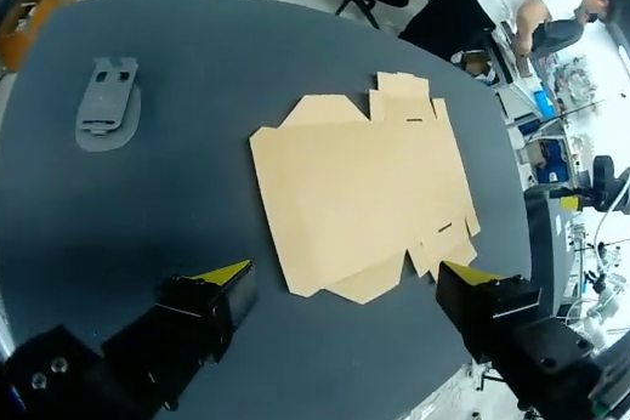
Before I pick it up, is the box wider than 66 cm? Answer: no
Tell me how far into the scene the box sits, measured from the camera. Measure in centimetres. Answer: 32.5 cm
